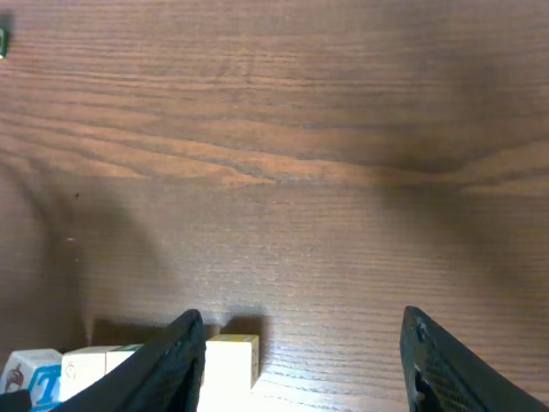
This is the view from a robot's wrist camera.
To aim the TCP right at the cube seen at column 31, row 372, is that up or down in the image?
Move the hand down.
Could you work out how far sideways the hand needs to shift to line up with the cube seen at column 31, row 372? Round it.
About 17 centimeters to the left.
